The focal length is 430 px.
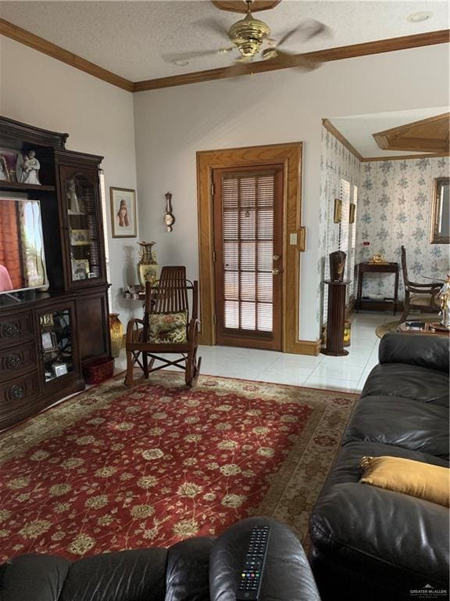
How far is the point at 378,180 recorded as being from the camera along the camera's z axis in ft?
23.0

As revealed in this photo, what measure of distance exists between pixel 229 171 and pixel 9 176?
2.25 m

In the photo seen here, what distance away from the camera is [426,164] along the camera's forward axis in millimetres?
6715

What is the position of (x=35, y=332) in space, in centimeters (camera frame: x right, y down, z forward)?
(-143, 24, 323)

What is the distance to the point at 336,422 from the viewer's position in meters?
3.02

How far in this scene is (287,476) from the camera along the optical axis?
2387 mm

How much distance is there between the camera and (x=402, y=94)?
3902mm

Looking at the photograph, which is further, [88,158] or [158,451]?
[88,158]

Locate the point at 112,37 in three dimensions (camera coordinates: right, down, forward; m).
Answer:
(-0.97, -2.26, 3.68)

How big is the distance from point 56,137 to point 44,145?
0.14 meters

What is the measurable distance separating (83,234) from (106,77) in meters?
1.86

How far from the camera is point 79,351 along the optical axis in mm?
3709

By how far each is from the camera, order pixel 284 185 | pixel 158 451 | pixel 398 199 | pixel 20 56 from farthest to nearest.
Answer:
pixel 398 199
pixel 284 185
pixel 20 56
pixel 158 451

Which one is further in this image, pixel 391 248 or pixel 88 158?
pixel 391 248

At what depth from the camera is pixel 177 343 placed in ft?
12.5

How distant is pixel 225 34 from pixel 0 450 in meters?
3.63

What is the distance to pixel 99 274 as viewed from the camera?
159 inches

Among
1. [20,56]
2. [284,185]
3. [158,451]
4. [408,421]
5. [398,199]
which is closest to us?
[408,421]

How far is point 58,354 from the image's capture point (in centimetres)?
358

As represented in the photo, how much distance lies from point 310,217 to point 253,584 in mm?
3911

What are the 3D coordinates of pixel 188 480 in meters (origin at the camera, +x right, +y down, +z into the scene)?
(-0.20, 1.00, 2.38)

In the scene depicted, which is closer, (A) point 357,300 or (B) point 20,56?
(B) point 20,56

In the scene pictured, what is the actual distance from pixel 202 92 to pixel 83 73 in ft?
4.04
